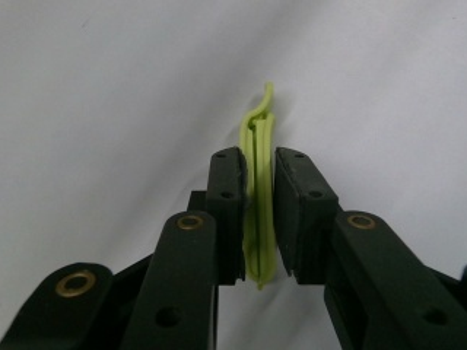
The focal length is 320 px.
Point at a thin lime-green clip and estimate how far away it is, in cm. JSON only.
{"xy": [259, 120], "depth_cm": 10.6}
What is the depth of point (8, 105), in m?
0.124
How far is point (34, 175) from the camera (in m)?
0.118
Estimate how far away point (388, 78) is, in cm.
11.4
